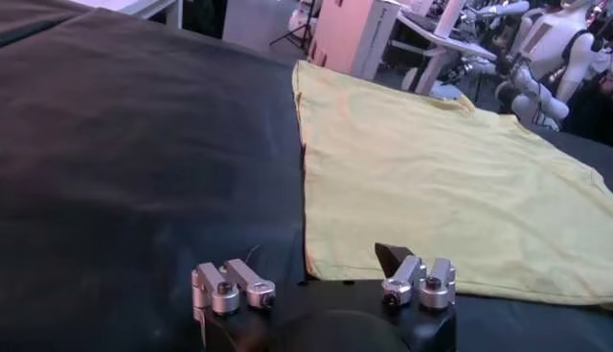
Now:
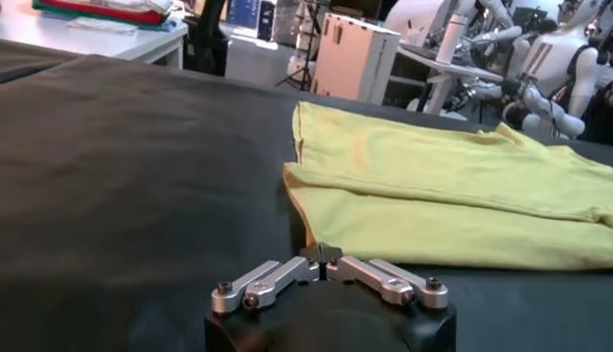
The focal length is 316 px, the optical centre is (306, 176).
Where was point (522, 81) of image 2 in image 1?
[516, 61]
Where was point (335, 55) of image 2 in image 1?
[336, 18]
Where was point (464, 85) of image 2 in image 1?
[462, 59]
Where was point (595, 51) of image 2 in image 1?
[591, 36]
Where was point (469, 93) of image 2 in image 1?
[466, 67]
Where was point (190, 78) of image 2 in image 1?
[191, 41]
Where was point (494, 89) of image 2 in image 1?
[490, 66]
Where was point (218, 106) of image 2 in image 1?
[218, 71]
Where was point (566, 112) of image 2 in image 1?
[553, 96]
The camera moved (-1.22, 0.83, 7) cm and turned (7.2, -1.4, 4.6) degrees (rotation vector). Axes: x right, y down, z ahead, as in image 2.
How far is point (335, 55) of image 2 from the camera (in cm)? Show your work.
Same point in image 1: (336, 18)
Lens distortion: small
Without the rotation = (336, 18) rotated by (-7.2, 1.4, -4.6) degrees = (331, 63)
Shift in y = 63 − 55 = 8 px, too small to triangulate
Estimated depth ≈ 148.6 cm
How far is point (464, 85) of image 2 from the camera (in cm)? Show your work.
Same point in image 1: (462, 59)
Lens distortion: small
Without the rotation = (462, 59) rotated by (-7.2, 1.4, -4.6) degrees = (457, 89)
Shift in x = 457 − 464 = -7 px, too small to triangulate
Estimated depth ≈ 215.0 cm
